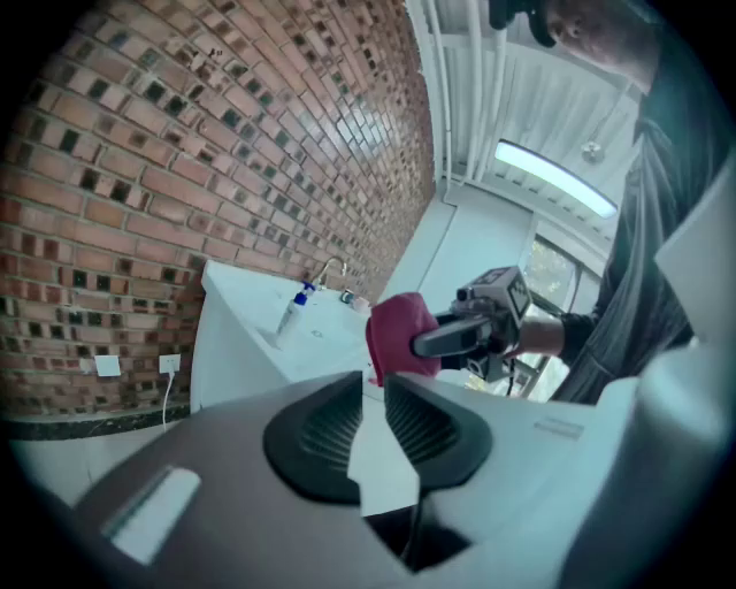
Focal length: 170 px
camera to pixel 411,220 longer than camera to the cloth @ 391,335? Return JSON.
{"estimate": true}
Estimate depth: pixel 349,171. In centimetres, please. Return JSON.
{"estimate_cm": 76.0}
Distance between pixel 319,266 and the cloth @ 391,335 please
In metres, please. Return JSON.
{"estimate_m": 0.837}
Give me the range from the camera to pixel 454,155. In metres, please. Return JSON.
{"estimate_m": 1.691}
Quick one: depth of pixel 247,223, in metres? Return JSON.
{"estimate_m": 0.507}
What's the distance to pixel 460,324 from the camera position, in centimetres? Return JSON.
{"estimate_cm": 19.1}
